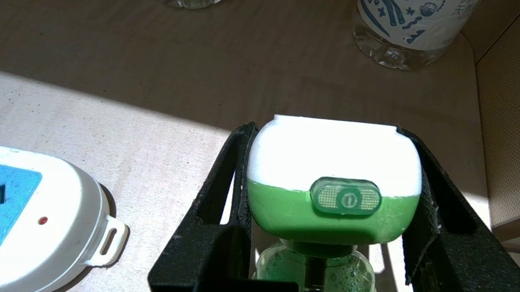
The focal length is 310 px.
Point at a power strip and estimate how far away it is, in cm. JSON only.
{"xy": [37, 225], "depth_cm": 10.9}
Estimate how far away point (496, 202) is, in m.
0.166
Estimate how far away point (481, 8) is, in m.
0.212
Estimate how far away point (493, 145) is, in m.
0.181
